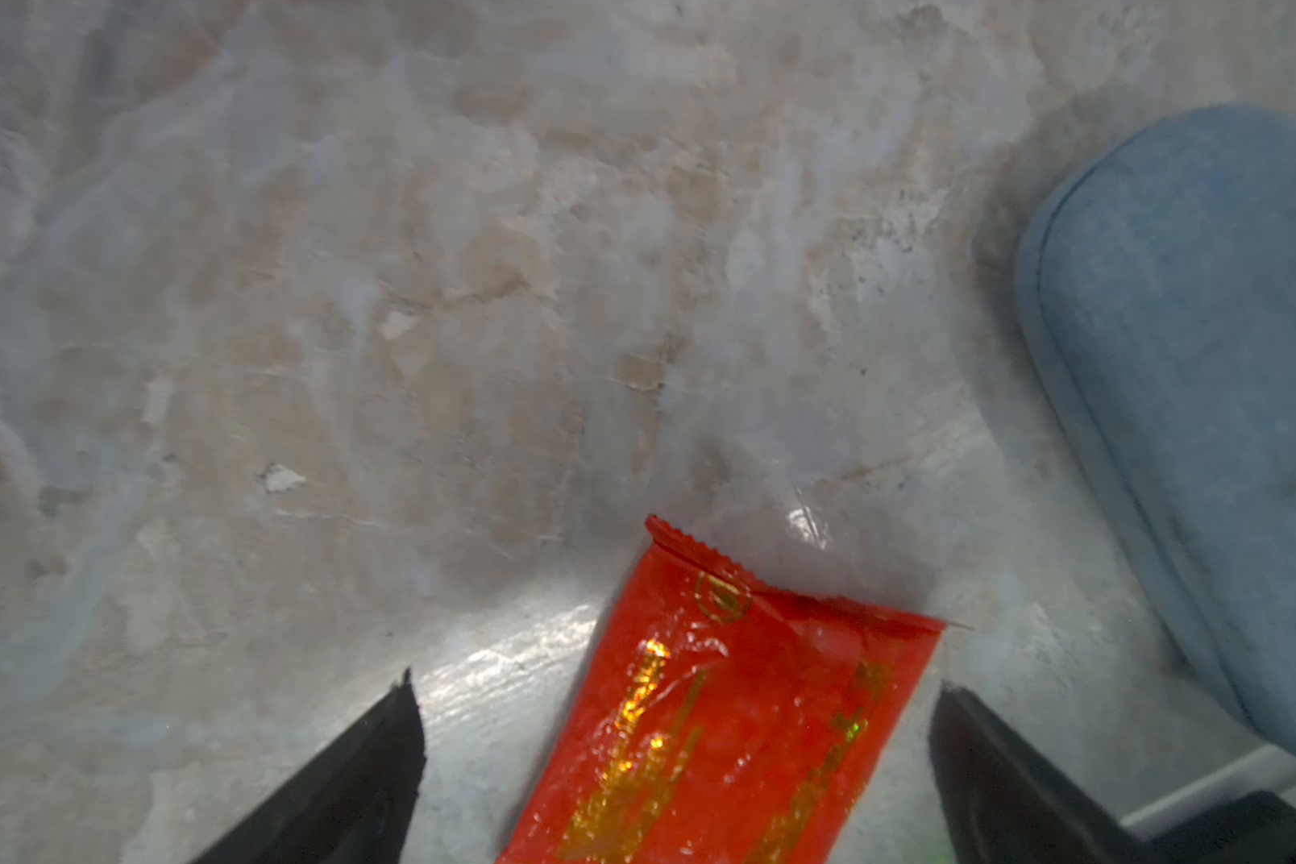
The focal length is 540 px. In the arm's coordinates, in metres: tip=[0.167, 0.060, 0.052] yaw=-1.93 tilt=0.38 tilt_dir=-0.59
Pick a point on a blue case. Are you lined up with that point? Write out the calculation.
Blue case: pixel (1253, 428)
Spot straight below the gripper: (662, 633)
Gap right in the picture ≈ 0.126 m
Gap up in the picture ≈ 0.044 m
Picture right, in the arm's axes = (cos(yaw), sin(yaw)) = (cos(-1.93), sin(-1.93)) = (-0.352, -0.936)
Picture up, in the arm's axes = (-sin(yaw), cos(yaw)) = (0.936, -0.352)
Move = gap right × picture right + gap up × picture up = 0.126 × (-0.352, -0.936) + 0.044 × (0.936, -0.352) = (-0.003, -0.133) m
New position = tip + move = (0.167, 0.060) + (-0.003, -0.133) = (0.164, -0.073) m
Distance to move = √((-0.003)² + (-0.133)²) = 0.133 m
Lined up (within 0.02 m)? 0.133 ≥ 0.02, so no
